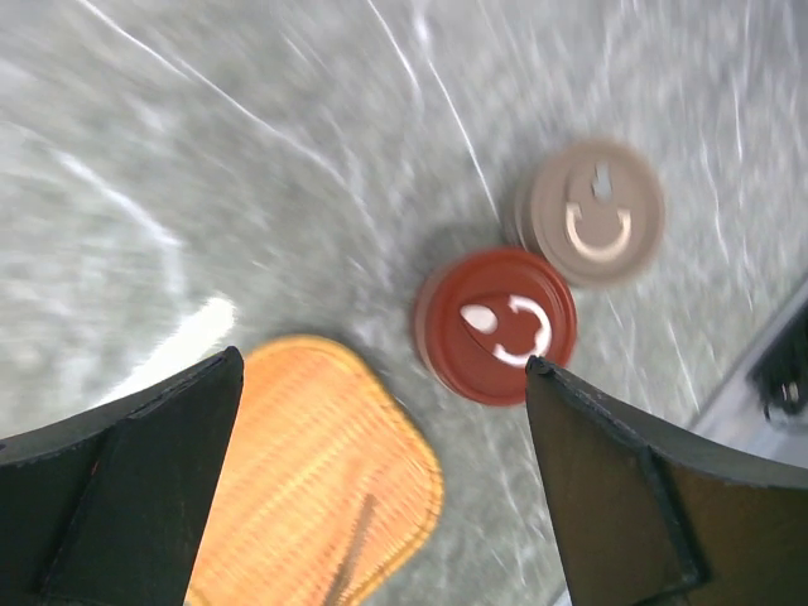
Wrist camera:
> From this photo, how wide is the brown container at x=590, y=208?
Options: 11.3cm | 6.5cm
11.3cm
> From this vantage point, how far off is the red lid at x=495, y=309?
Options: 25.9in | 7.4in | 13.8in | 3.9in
13.8in
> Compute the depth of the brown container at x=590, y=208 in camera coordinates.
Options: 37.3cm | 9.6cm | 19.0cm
37.3cm
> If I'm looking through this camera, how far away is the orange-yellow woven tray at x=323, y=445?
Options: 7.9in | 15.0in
15.0in
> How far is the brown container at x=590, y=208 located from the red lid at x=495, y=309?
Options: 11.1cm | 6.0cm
11.1cm
